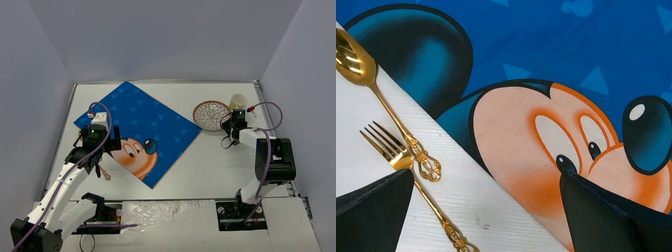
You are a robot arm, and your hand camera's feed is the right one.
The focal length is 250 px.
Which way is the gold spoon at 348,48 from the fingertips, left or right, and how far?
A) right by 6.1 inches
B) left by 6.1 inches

B

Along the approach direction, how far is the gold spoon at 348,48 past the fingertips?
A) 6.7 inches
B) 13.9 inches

A

